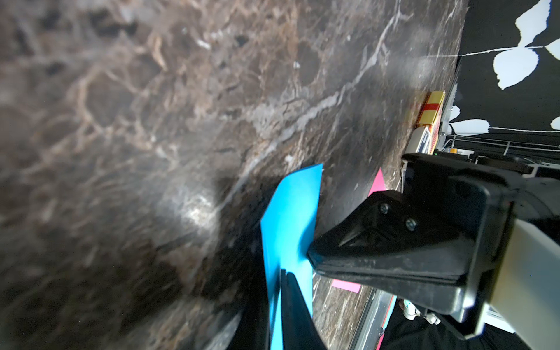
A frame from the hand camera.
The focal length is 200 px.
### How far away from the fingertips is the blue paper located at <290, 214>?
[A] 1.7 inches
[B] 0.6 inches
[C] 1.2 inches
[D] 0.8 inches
C

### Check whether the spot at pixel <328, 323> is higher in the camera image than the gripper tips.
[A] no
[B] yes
A

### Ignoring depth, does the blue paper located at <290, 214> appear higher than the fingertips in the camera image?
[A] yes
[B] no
A

